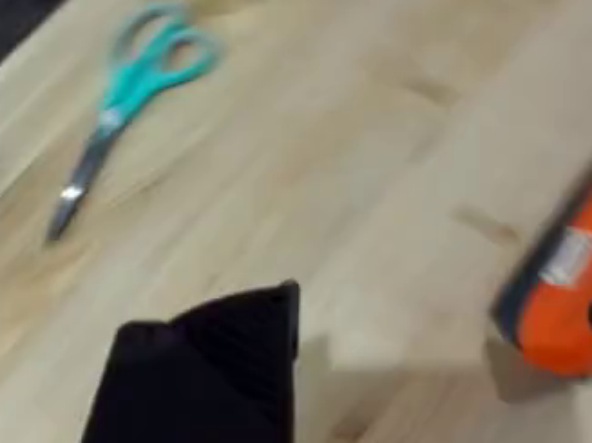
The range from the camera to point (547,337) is 38.2 cm.
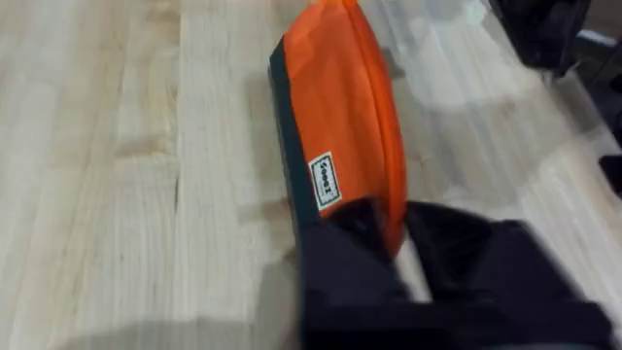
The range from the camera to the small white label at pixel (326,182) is 23.2 cm.
